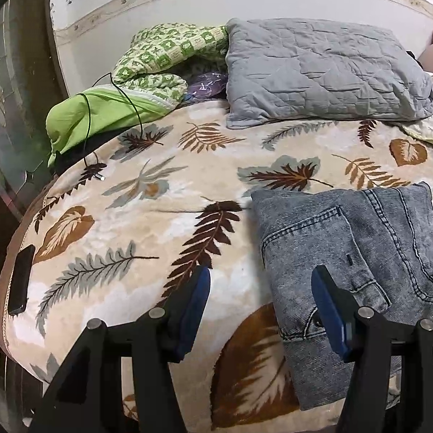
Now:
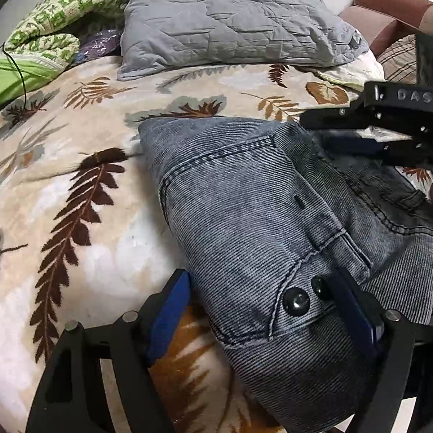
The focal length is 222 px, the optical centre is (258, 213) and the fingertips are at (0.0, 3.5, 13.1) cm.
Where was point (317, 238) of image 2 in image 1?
[356, 283]
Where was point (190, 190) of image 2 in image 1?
[277, 252]
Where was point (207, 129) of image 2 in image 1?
[294, 208]
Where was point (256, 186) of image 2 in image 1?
[319, 249]
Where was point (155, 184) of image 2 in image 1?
[259, 241]
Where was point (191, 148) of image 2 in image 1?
[281, 223]
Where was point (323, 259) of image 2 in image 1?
[358, 295]
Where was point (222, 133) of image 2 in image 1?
[304, 211]
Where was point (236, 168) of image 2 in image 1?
[307, 237]
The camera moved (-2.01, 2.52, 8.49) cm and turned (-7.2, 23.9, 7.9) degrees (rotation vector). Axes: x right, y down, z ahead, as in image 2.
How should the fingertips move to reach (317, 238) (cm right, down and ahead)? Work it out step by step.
In image 1: (356, 283)
Lens distortion: too large to triangulate
Estimated depth ~ 12.2 cm
Right of the camera = (x - centre x) * depth / focal length = (317 - 258) * 12.2 / 222 = 3.2 cm
Down from the camera = (y - centre y) * depth / focal length = (238 - 213) * 12.2 / 222 = 1.4 cm
From the fingertips = (right, down, depth) - fingertips = (3.2, 1.4, 12.2) - (0.0, 3.5, 13.1) = (3.2, -2.1, -0.9) cm
Would closing now pinch that exact spot? no
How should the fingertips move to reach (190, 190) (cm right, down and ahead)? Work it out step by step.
In image 1: (277, 252)
Lens distortion: small
With the camera's turn undone = (277, 252) rotated by (7.2, -23.9, -7.9) degrees = (186, 228)
Parallax in y = 228 - 190 = 38 px
Pixels from centre = 228 - 213 = 15 px
Depth = (focal length * move down - pixels from centre * move ahead) / parallax = (222 * 2.52 - 15 * 8.49) / 38 = (559.44 - 127.35) / 38 = 432.09 / 38 = 11.4 cm
Right of the camera ~ -3.6 cm
Down from the camera ~ -1.3 cm
From the fingertips = (right, down, depth) - fingertips = (-3.6, -1.3, 11.4) - (0.0, 3.5, 13.1) = (-3.6, -4.8, -1.7) cm
Would closing now pinch that exact spot? no
